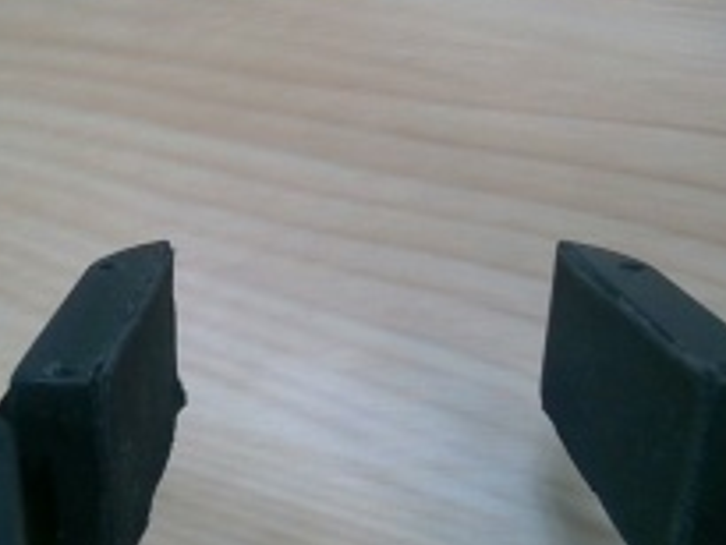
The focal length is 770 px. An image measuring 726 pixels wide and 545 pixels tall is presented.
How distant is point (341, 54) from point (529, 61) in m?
0.044

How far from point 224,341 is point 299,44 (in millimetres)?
84

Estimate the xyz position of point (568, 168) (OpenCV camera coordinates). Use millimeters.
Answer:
(40, -21, 156)

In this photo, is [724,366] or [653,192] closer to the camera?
[724,366]

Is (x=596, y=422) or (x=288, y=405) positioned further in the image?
(x=288, y=405)

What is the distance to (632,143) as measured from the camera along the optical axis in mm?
157

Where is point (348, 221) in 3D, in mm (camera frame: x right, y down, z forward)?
(-3, -11, 158)

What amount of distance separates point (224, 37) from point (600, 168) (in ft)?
0.337

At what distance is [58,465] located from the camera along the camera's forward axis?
6.8 centimetres

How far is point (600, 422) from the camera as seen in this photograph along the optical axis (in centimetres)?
8.9

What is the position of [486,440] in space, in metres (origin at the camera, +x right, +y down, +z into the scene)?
(0.020, 0.028, 0.130)

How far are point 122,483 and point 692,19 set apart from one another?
0.514 feet

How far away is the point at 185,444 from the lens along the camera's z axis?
0.452ft

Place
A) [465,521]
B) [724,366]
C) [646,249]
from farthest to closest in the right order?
1. [646,249]
2. [465,521]
3. [724,366]

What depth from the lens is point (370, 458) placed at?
13.1cm

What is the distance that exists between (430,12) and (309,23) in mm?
31

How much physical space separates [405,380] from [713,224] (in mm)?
62

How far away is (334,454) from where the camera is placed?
0.132 m

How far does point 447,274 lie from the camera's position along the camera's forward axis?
0.484 feet

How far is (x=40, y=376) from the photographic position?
6.7 centimetres

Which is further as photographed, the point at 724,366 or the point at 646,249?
the point at 646,249

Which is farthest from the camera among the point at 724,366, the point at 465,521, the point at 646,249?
the point at 646,249

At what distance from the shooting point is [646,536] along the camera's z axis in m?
0.081
